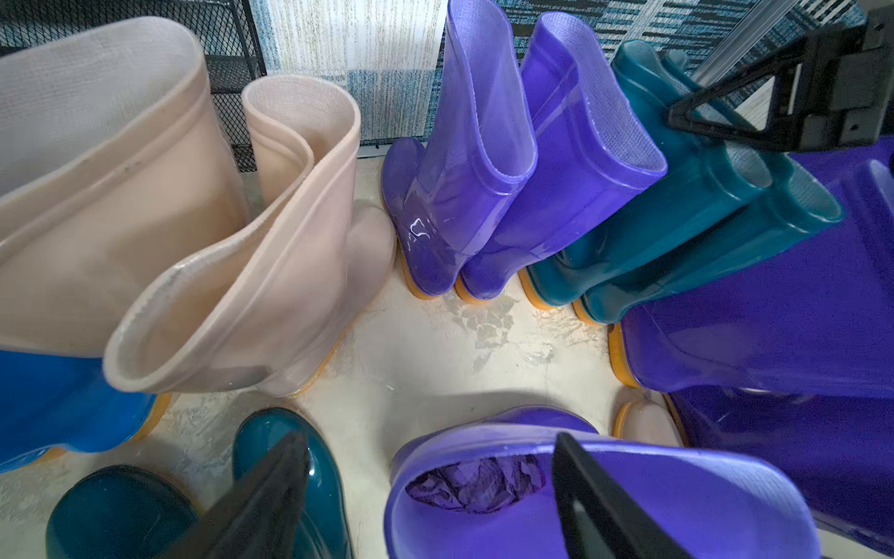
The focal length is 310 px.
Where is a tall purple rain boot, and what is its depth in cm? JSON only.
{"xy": [451, 185], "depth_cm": 23.4}
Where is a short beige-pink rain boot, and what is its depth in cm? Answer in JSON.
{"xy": [243, 317], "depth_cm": 13.1}
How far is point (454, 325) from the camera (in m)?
0.41
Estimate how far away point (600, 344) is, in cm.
44.9
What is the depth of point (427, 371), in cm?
38.3
